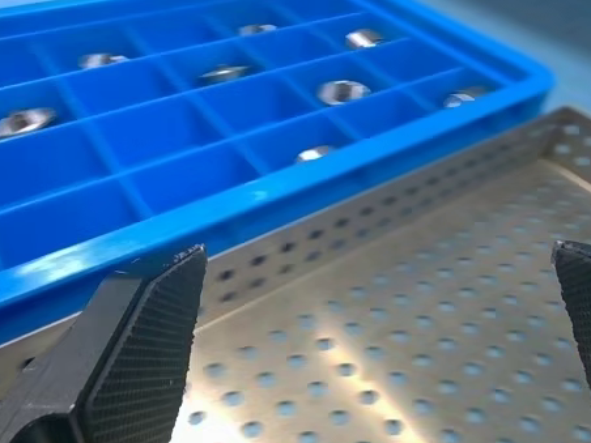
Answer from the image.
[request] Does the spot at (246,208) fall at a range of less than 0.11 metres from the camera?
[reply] no
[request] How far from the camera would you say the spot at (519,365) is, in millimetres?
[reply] 231 millimetres
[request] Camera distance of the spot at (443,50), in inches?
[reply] 14.0 inches
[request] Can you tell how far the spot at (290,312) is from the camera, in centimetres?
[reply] 24.9 centimetres
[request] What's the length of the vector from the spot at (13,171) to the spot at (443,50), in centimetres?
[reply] 28.3 centimetres
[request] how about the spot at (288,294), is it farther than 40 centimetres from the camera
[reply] no
